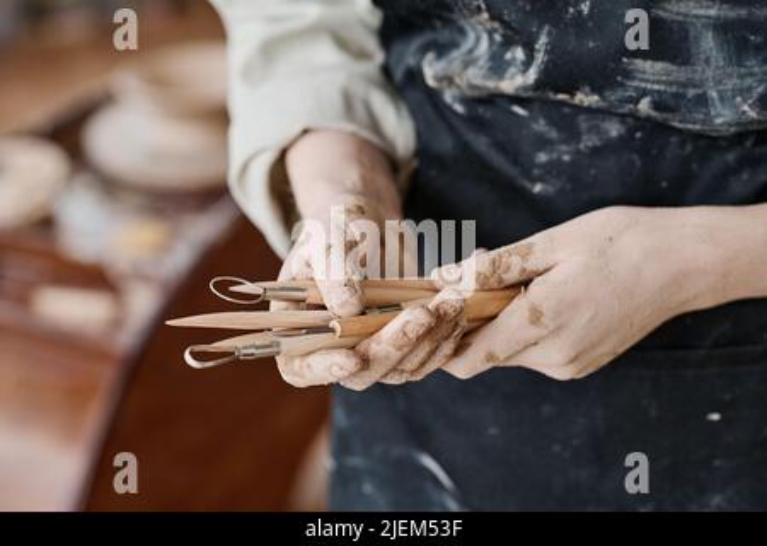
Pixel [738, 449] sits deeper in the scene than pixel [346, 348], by 6.4 inches.
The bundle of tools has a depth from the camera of 33.0 inches.
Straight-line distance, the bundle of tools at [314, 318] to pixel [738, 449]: 13.0 inches.
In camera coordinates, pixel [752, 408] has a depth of 38.6 inches.
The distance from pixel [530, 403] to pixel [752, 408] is 5.8 inches.
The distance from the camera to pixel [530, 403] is 40.4 inches.
